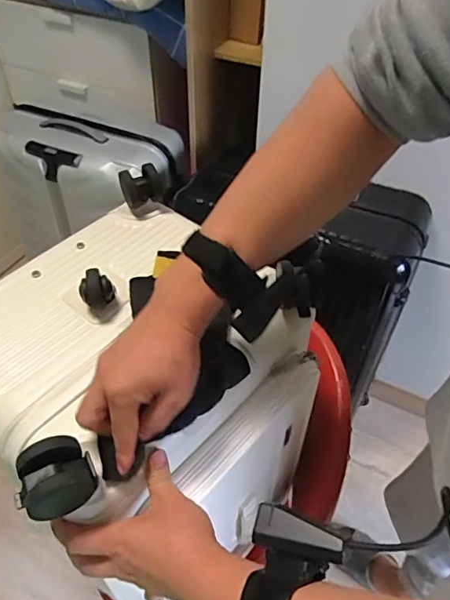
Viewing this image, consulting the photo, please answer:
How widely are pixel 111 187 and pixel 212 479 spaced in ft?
2.92

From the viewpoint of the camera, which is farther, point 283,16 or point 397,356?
point 397,356

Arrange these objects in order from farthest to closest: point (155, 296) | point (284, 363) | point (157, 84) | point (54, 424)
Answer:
point (157, 84)
point (284, 363)
point (54, 424)
point (155, 296)

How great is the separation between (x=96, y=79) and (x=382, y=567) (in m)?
1.53

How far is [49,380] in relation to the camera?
528mm

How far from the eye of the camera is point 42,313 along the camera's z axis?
59.1 cm

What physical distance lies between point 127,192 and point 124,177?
22mm

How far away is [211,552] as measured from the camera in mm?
388

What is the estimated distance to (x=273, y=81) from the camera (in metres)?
1.07

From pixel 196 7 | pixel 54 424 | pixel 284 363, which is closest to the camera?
pixel 54 424

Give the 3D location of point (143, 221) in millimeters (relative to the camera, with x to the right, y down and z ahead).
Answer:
(-117, -112, 693)

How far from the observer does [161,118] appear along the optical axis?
4.517ft

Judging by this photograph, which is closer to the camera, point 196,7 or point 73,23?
point 196,7

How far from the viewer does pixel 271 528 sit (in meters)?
0.38

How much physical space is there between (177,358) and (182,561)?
0.516ft

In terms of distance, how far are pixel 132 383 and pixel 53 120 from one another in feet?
3.80

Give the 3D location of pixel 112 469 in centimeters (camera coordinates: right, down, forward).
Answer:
(-10.6, 15.9, 46.4)

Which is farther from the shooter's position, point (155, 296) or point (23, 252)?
point (23, 252)

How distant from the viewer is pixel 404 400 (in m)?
1.51

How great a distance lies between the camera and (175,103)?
137.5 centimetres

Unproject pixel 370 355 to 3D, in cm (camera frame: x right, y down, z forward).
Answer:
(32.6, 12.5, 114.0)

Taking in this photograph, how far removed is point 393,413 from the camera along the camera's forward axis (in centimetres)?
156.2

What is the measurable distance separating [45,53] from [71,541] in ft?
4.99
